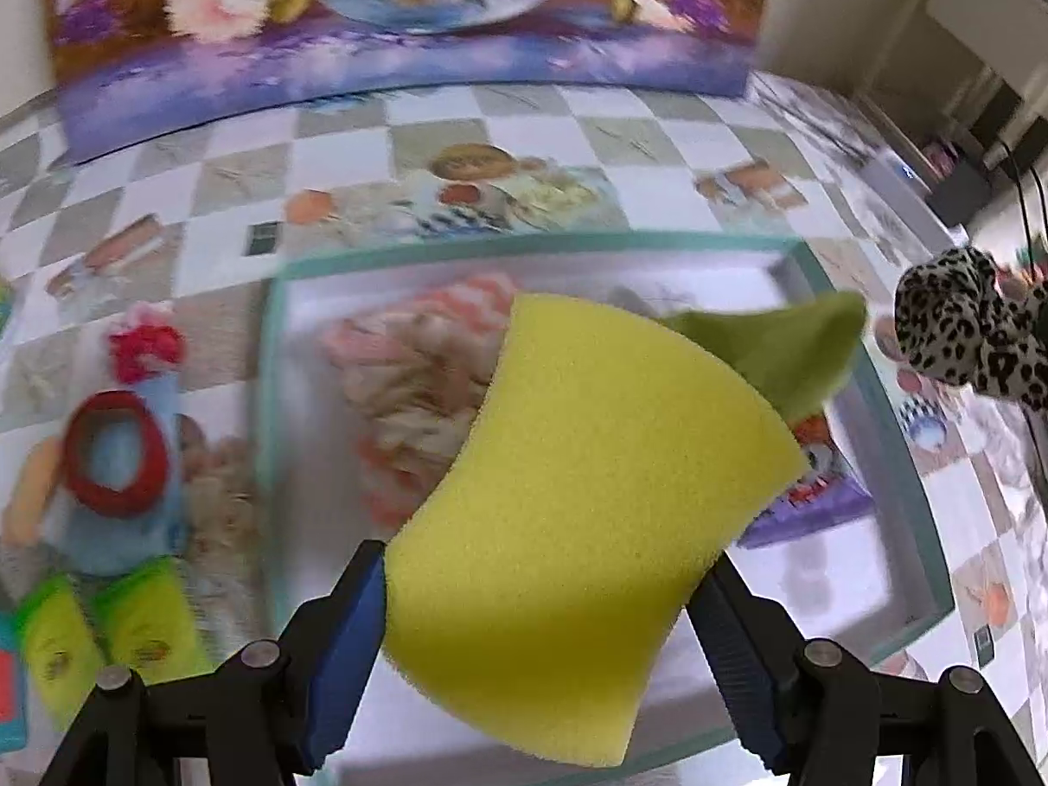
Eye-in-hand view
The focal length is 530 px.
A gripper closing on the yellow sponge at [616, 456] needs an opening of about 2.2 inches.
